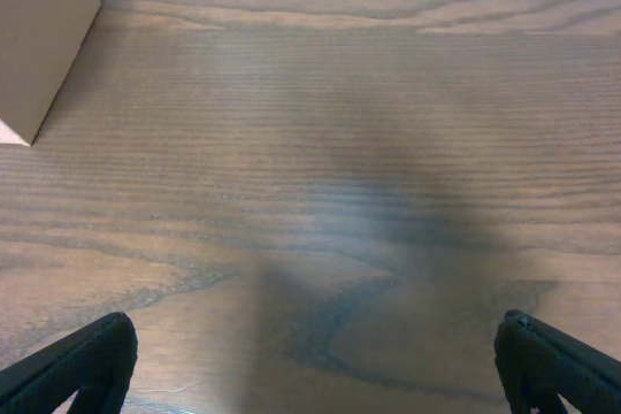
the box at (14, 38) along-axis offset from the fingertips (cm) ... 14.9
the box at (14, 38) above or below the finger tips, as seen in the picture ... above
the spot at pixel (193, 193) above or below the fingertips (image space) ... above
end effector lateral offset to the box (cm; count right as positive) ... -16.4
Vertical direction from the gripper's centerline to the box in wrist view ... up
